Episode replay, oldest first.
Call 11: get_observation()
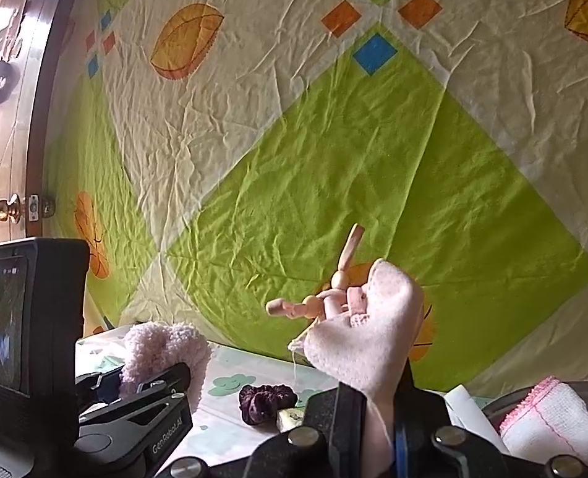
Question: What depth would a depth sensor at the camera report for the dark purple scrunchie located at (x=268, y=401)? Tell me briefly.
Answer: 341 millimetres or so.

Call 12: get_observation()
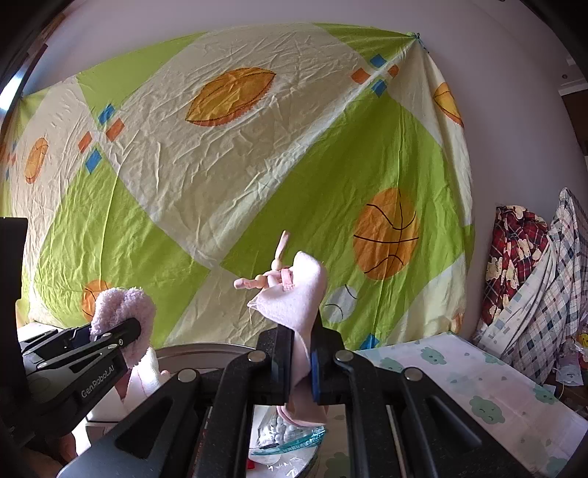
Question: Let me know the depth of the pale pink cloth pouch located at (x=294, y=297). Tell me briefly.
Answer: 115 millimetres, roughly.

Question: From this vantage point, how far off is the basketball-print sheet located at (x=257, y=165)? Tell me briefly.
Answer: 327 millimetres from the camera.

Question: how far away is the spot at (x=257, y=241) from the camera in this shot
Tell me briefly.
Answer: About 352 millimetres from the camera.

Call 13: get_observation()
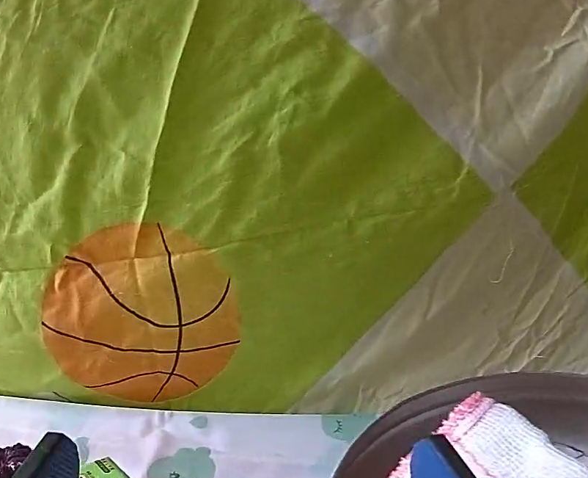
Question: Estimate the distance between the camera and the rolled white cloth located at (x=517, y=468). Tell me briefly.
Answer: I'd say 136 millimetres.

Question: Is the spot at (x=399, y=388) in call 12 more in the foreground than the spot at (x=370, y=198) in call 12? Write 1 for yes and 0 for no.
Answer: 1

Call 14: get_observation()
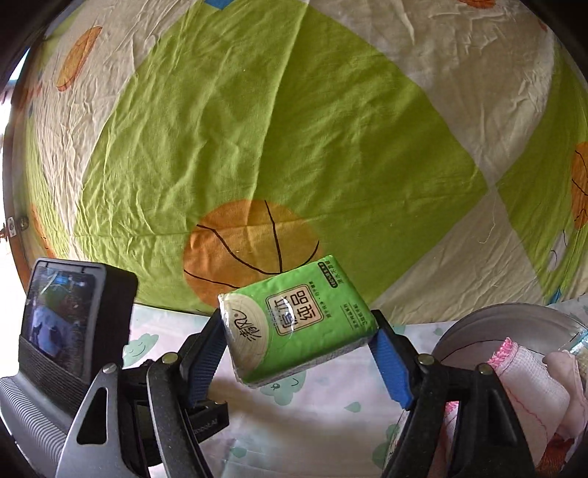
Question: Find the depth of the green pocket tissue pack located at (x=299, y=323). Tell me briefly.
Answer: I'd estimate 96 millimetres.

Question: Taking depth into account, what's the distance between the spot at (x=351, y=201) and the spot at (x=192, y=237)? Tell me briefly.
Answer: Looks like 148 millimetres.

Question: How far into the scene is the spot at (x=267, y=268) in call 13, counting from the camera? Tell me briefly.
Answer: Maybe 285 millimetres.

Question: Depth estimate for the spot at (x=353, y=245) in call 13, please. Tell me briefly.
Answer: It's about 285 millimetres away.

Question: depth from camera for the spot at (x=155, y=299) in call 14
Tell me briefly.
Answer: It's about 265 millimetres away.

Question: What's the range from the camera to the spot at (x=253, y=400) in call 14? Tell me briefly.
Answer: 169 millimetres, roughly.

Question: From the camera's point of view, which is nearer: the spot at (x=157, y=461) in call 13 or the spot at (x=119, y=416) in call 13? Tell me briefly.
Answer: Pretty sure it's the spot at (x=157, y=461) in call 13.

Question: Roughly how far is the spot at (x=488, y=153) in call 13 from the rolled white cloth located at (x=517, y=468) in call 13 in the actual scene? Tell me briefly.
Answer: Around 200 millimetres, point to point.

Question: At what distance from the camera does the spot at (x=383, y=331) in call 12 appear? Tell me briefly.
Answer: I'd estimate 402 millimetres.

